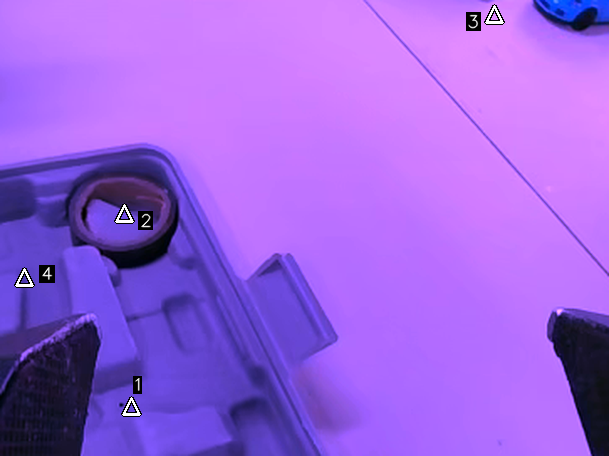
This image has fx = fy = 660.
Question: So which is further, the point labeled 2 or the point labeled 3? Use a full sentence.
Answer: Of the point labeled 2 and the point labeled 3, the one farther from the camera is the point labeled 3.

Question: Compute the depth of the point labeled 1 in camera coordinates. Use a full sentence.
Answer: The distance from the camera to the point labeled 1 is 0.213 meters.

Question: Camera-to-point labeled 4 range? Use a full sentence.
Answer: The distance between the lens and the point labeled 4 is 0.239 meters.

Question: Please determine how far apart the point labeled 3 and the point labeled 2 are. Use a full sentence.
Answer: From the point labeled 3 to the point labeled 2 it is 0.317 meters.

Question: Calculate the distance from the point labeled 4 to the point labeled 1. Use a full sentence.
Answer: Taking depth into account, the point labeled 4 and the point labeled 1 are 0.067 meters apart.

